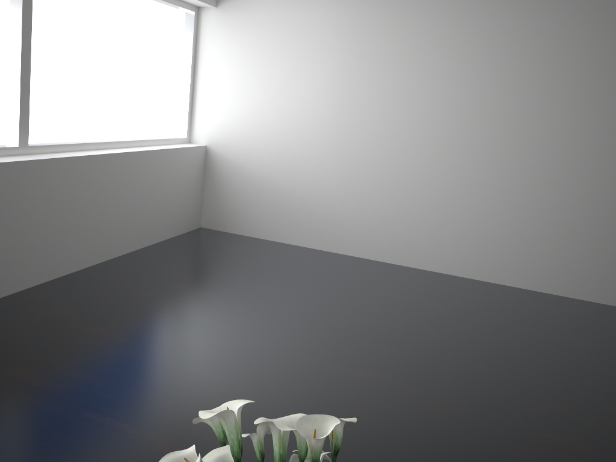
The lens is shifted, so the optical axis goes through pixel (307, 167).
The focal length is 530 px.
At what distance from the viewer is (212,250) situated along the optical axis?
4802 millimetres

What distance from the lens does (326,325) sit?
3411 millimetres

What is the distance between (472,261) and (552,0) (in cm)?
227

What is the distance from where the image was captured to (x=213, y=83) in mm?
5403

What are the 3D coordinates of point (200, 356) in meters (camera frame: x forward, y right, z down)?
(2.85, -0.58, 1.02)

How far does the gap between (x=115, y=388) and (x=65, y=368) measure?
33 cm

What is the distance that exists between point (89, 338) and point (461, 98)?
11.1 ft

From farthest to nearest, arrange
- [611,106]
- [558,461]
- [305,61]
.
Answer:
1. [305,61]
2. [611,106]
3. [558,461]

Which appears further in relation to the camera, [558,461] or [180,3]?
[180,3]

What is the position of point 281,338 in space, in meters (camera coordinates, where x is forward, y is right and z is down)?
(3.16, -0.16, 1.02)

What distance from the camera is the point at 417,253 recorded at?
4.82 meters

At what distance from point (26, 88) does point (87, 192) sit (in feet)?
2.80

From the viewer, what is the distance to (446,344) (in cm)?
329

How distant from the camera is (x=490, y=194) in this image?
456cm

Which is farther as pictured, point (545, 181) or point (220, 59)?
point (220, 59)

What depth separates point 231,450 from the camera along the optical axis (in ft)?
3.42

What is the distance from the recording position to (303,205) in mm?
5171

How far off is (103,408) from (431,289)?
273 centimetres

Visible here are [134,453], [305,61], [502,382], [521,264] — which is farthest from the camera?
[305,61]

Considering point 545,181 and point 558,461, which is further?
point 545,181

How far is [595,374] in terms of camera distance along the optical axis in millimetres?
3072

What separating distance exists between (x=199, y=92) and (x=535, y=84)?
319 cm

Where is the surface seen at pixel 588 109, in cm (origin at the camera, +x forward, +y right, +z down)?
(425, 225, -47)
